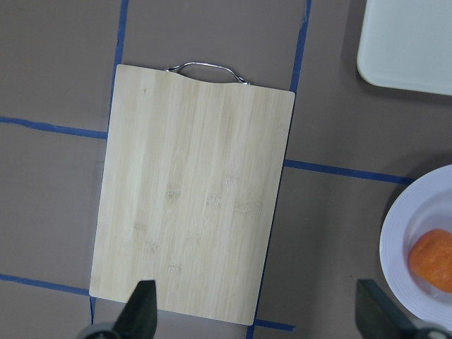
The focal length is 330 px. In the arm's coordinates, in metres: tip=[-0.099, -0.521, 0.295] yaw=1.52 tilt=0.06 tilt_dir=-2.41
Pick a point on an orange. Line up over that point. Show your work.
Orange: at (431, 254)
Going straight down, the gripper lands at: (247, 197)
Error right in the image ≈ 0.237 m
Error up in the image ≈ -0.075 m
Image right, in the arm's axes = (cos(yaw), sin(yaw)) = (cos(1.52), sin(1.52)) = (0.051, 0.999)
Image up, in the arm's axes = (-sin(yaw), cos(yaw)) = (-0.999, 0.051)
Move = error right · image right + error up · image up = 0.237 · (0.051, 0.999) + (-0.075) · (-0.999, 0.051) = (0.087, 0.233) m
Target = tip + move = (-0.099, -0.521) + (0.087, 0.233) = (-0.012, -0.288) m
Length of the move = √(0.087² + 0.233²) = 0.249 m
Lined up before moving (within 0.02 m)? 0.249 ≥ 0.02, so no
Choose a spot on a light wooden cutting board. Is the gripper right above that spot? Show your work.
Light wooden cutting board: at (196, 147)
Going straight down, the gripper lands at: (247, 197)
Error right in the image ≈ -0.070 m
Error up in the image ≈ 0.070 m
Image right, in the arm's axes = (cos(yaw), sin(yaw)) = (cos(1.52), sin(1.52)) = (0.051, 0.999)
Image up, in the arm's axes = (-sin(yaw), cos(yaw)) = (-0.999, 0.051)
Move = error right · image right + error up · image up = -0.070 · (0.051, 0.999) + 0.070 · (-0.999, 0.051) = (-0.074, -0.066) m
Target = tip + move = (-0.099, -0.521) + (-0.074, -0.066) = (-0.173, -0.587) m
Length of the move = √((-0.074)² + (-0.066)²) = 0.099 m
Lined up (within 0.02 m)? 0.099 ≥ 0.02, so no
